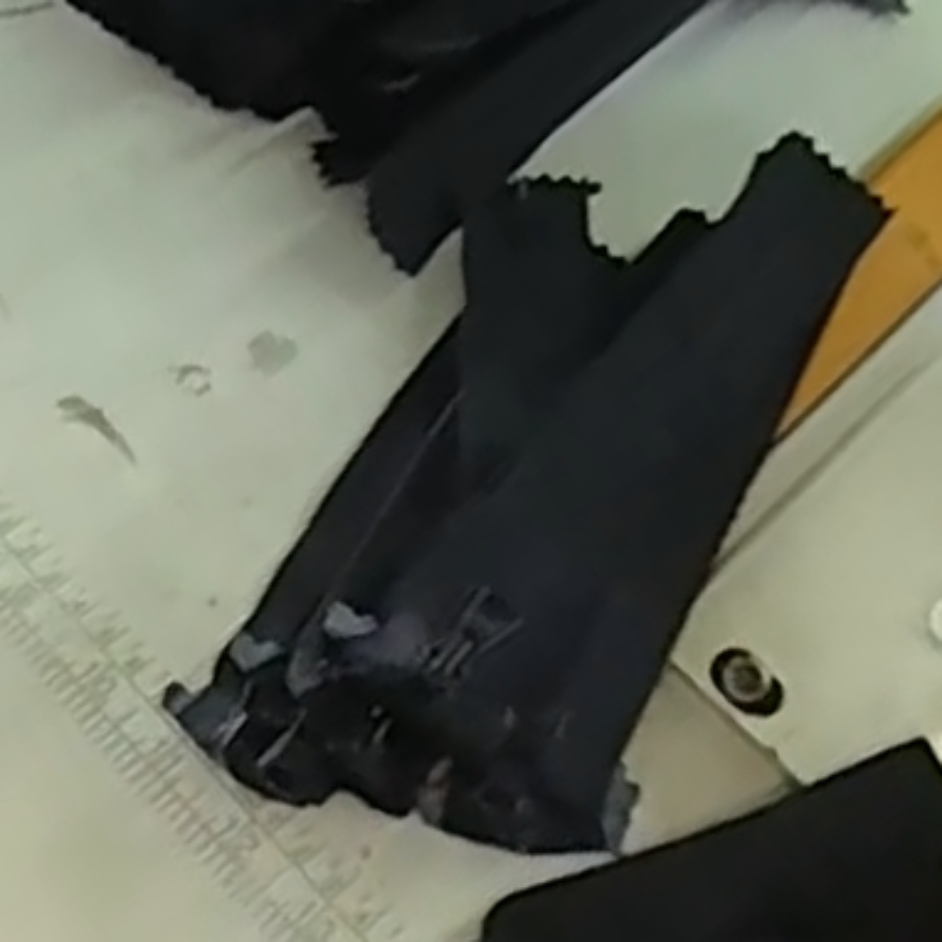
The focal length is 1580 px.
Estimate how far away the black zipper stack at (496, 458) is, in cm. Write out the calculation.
Endpoints: (792, 133), (486, 842)
Physical span: about 18.2 cm
Span in the image = sqrt((792 - 486)^2 + (842 - 133)^2) = 772 px
Distance from the camera = focal length * physical span / span in the image = 1580 * 18.2 / 772 = 37.2 cm
